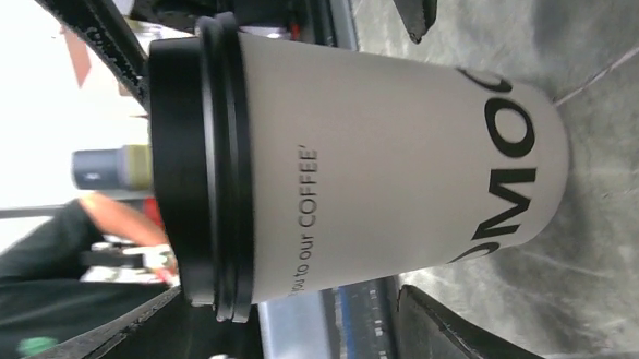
Is the cup at (341, 166) sitting left or right of the fingertips?
=> Right.
Which way is the black lid at (199, 105) from the gripper, left or right?
=> Left.
How much does the wrist need to advance for the fingertips to be even with the black lid at (199, 105)?
=> 7 mm.
From where this photo was taken, how far away is the cup at (341, 166)?
=> 107 mm.
